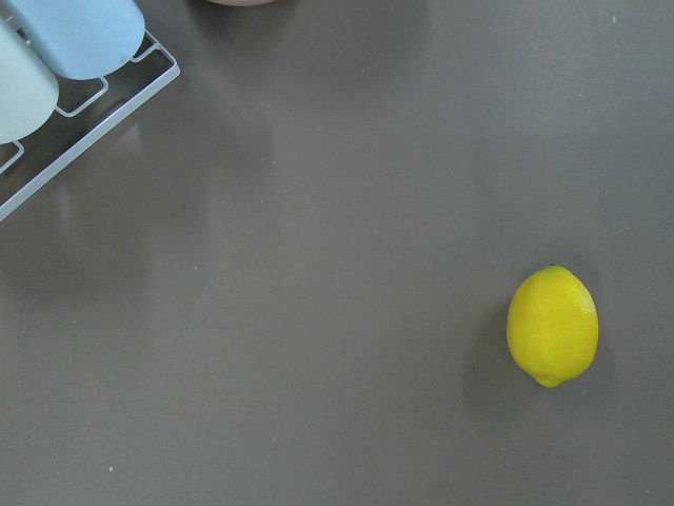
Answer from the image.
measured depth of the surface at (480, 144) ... 43.3cm
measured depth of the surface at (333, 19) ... 44.5cm
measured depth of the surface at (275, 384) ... 38.7cm
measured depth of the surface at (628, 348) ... 41.1cm
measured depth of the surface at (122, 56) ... 33.1cm
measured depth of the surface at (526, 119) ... 44.0cm
